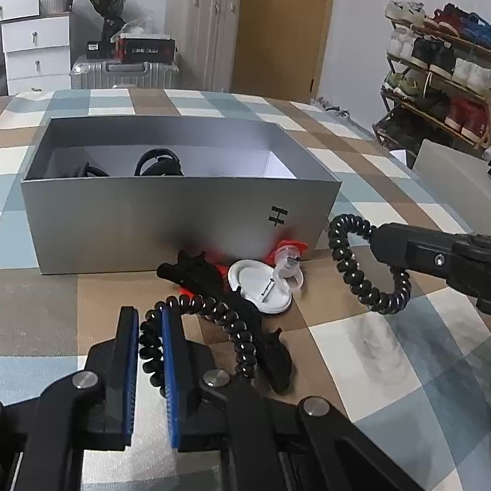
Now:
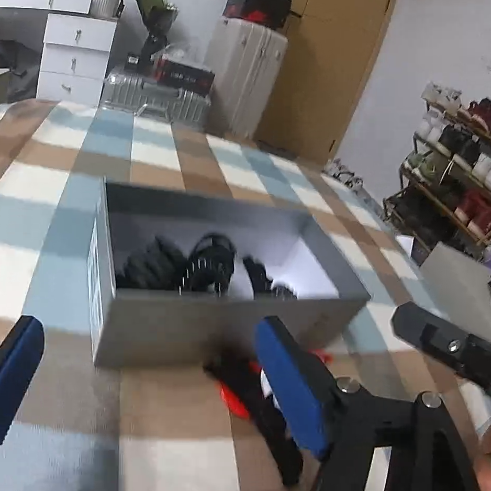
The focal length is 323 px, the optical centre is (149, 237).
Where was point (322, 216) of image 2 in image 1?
[294, 134]
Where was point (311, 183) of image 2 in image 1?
[280, 110]
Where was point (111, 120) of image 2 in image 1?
[68, 96]
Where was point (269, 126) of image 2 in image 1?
[245, 80]
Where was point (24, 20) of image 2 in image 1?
out of view
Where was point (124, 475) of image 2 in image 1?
hidden
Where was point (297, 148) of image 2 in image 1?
[278, 95]
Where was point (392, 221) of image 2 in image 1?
[386, 145]
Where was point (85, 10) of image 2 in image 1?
[35, 12]
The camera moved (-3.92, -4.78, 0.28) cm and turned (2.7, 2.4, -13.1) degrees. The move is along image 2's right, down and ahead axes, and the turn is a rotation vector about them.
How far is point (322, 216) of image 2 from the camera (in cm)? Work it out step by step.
In image 1: (294, 134)
Lens distortion: too large to triangulate
Depth by eye ≈ 42.4 cm
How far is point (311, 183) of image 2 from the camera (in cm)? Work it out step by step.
In image 1: (280, 110)
Lens distortion: too large to triangulate
Depth by eye ≈ 52.7 cm
